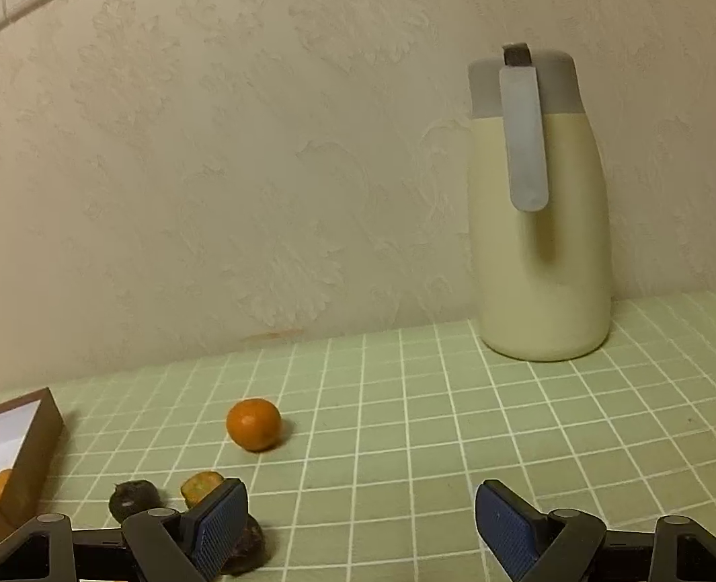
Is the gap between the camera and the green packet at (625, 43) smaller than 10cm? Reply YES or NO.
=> green packet not found
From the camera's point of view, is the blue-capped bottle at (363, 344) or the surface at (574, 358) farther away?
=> not visible
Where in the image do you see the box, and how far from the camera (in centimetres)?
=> (27, 460), 35.0cm
